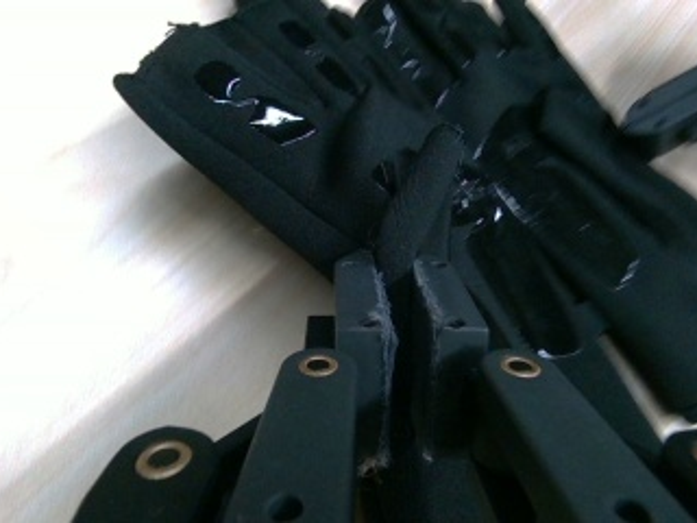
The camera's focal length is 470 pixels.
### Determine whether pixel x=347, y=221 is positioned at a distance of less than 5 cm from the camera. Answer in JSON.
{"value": false}

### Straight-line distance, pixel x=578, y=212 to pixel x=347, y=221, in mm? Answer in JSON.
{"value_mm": 107}

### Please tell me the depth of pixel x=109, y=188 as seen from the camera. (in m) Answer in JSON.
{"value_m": 0.135}

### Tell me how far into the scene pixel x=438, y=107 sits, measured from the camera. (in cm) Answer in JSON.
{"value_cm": 19.1}

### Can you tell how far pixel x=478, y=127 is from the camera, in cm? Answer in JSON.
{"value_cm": 19.0}

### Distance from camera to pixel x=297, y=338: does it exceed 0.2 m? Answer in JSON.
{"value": false}

